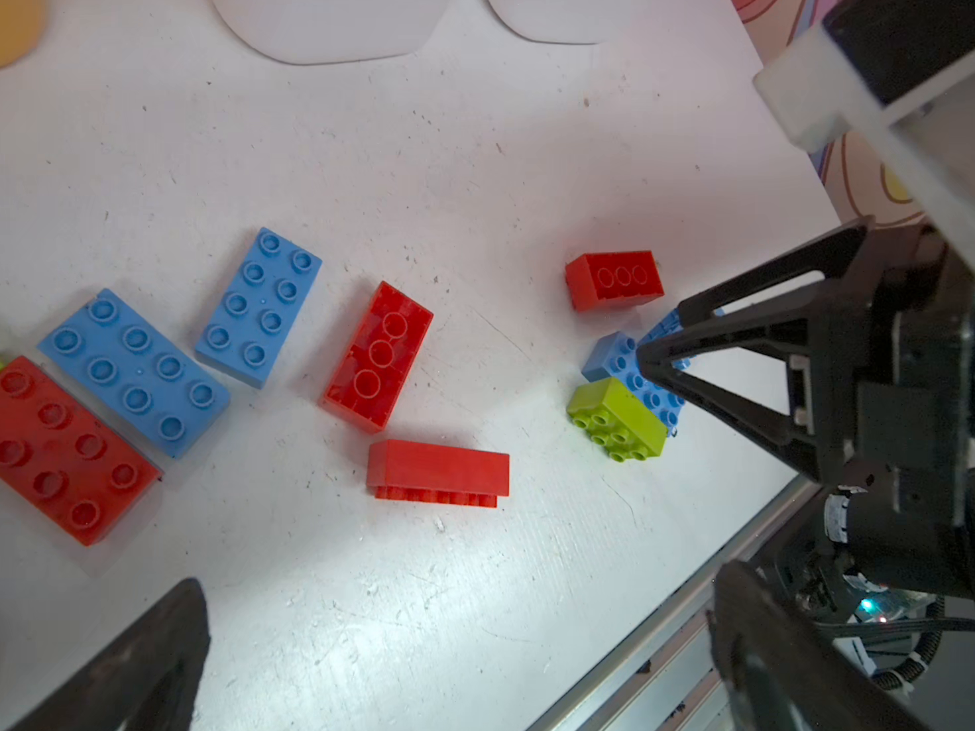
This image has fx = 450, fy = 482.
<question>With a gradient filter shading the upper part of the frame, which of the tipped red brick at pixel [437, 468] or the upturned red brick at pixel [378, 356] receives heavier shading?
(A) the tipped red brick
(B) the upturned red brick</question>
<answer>B</answer>
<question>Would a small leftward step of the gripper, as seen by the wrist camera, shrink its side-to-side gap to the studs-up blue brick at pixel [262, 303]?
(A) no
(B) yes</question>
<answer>B</answer>
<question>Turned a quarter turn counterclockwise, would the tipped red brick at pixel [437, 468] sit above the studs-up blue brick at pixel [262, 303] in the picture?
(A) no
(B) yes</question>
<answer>B</answer>
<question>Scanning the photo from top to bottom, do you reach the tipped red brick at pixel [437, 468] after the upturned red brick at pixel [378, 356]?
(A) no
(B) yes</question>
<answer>B</answer>
